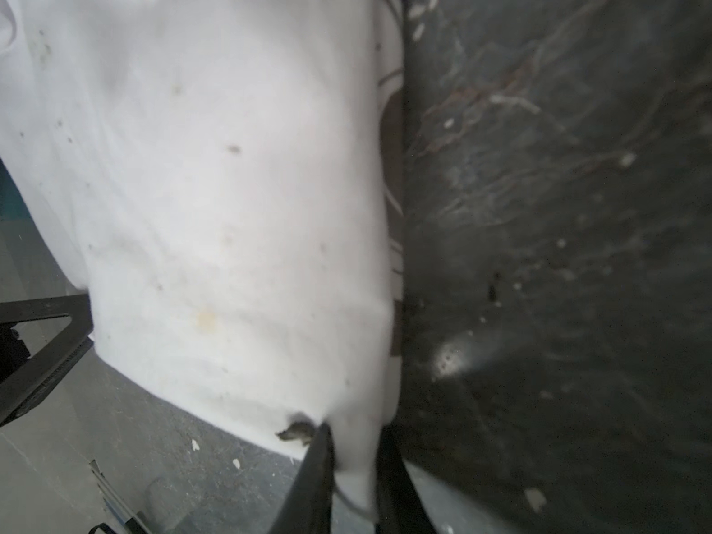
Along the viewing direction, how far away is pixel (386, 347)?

79 mm.

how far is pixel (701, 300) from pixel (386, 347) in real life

58 mm.

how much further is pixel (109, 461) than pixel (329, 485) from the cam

364 mm.

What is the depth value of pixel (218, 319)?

93 mm.

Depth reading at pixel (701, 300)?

48 mm.

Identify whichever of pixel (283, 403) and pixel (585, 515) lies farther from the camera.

Pixel (283, 403).

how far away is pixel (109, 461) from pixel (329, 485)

549 mm.

